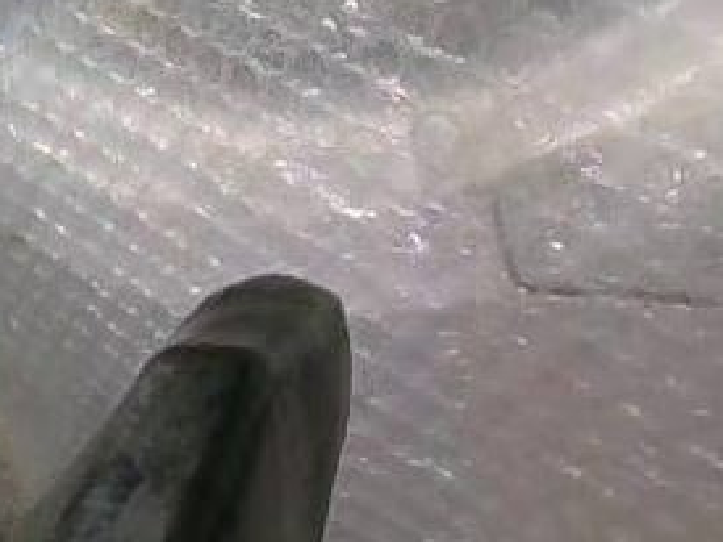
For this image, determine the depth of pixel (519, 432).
6.4 inches

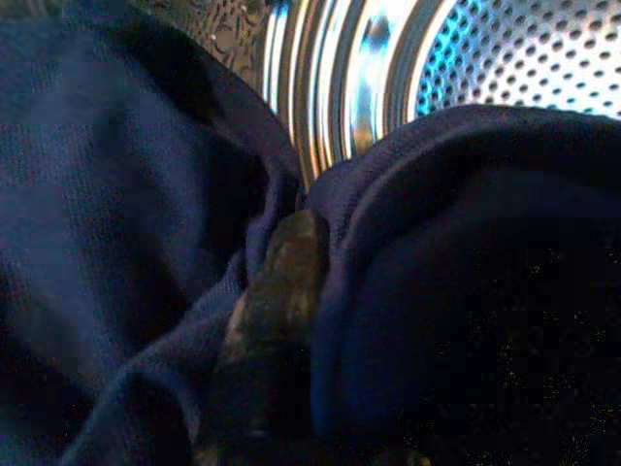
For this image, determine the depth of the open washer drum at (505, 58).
13.6 inches

